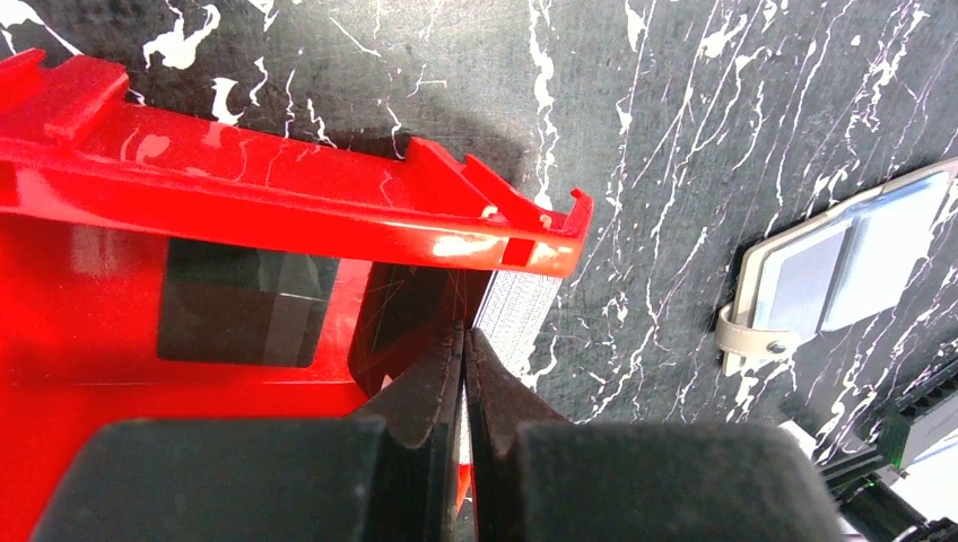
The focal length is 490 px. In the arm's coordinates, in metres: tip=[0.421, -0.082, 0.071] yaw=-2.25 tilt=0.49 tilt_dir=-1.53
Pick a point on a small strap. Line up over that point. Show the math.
Small strap: at (743, 341)
Where the gripper would land: (414, 256)
Offset right in the picture ≈ 0.185 m
Offset up in the picture ≈ -0.084 m
Picture right, in the arm's axes = (cos(yaw), sin(yaw)) = (cos(-2.25), sin(-2.25)) = (-0.628, -0.778)
Picture up, in the arm's axes = (-sin(yaw), cos(yaw)) = (0.778, -0.628)
Move = offset right × picture right + offset up × picture up = 0.185 × (-0.628, -0.778) + (-0.084) × (0.778, -0.628) = (-0.182, -0.091) m
Target = tip + move = (0.421, -0.082) + (-0.182, -0.091) = (0.239, -0.173) m
Length of the move = √((-0.182)² + (-0.091)²) = 0.203 m
Lined up to begin with (within 0.02 m)? 0.203 ≥ 0.02, so no
